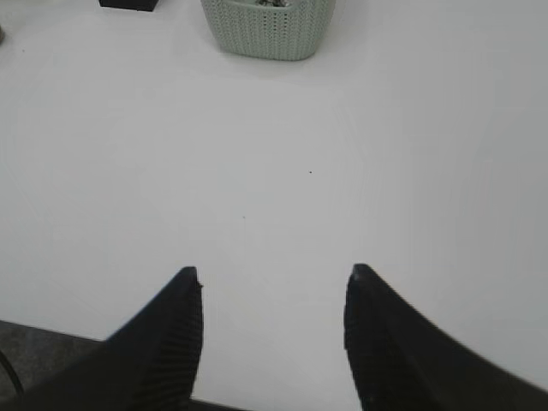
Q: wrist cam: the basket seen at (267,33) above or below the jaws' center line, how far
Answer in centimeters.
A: Up by 3.9 centimetres.
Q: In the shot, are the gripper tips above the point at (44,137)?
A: No.
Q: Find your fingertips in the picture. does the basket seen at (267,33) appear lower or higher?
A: Higher.
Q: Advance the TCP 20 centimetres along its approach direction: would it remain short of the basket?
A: Yes.
